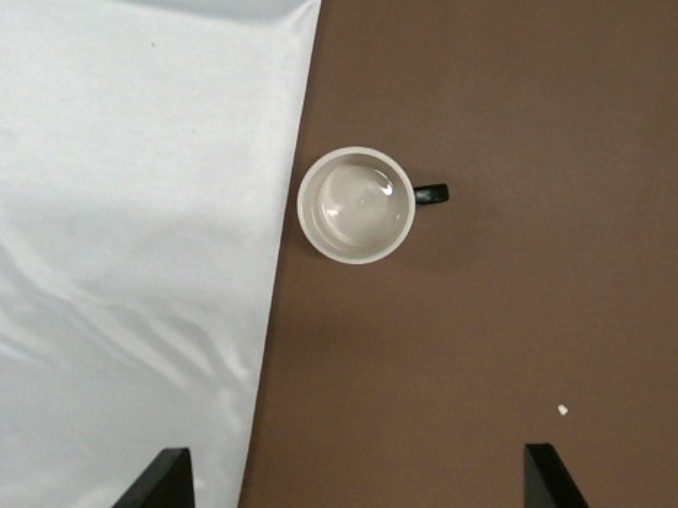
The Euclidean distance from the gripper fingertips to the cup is 394 mm.
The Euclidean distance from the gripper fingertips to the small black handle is 334 mm.
